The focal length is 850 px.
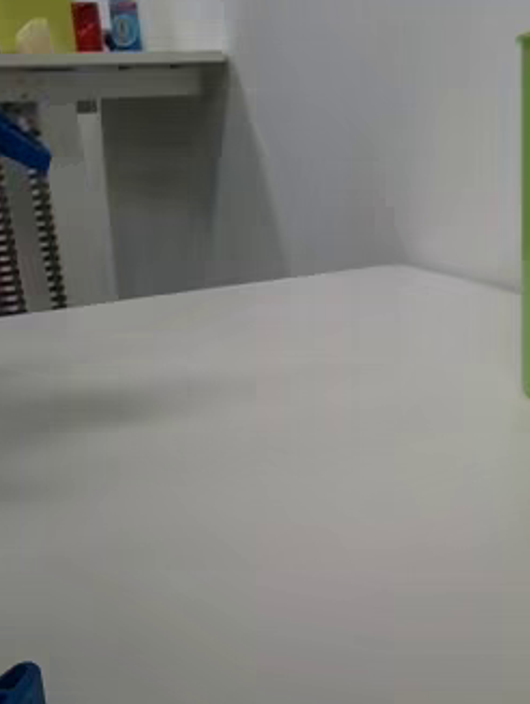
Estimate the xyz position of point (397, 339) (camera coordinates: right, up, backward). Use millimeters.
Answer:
(116, 11, -738)

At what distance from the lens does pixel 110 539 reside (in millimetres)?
404

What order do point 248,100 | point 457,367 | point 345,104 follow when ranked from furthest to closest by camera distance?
point 248,100
point 345,104
point 457,367

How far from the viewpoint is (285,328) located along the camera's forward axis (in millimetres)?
807

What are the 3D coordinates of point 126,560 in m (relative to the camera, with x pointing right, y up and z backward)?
(-0.062, -0.094, -0.381)

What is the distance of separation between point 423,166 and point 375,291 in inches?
6.97

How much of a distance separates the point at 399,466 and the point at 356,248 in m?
0.774

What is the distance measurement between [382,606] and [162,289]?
1.978 metres

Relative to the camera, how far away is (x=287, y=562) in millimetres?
364

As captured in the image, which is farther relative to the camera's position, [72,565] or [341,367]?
[341,367]

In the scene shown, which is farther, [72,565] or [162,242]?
[162,242]

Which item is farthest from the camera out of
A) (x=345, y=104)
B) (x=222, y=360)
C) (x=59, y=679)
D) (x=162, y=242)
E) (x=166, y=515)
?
(x=162, y=242)

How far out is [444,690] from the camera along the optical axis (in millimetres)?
269

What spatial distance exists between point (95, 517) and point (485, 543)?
193 mm

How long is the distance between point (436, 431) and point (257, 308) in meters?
0.423

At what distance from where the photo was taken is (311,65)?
1.253 m

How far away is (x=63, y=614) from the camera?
1.120 ft

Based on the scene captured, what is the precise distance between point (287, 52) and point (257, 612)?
114.0 centimetres

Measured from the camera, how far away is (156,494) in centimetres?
45.3

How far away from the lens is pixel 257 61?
1.439m

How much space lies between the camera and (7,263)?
3.031 meters

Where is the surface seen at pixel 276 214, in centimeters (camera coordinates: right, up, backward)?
(2.2, 22.9, -146.0)

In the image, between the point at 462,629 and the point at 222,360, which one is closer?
the point at 462,629
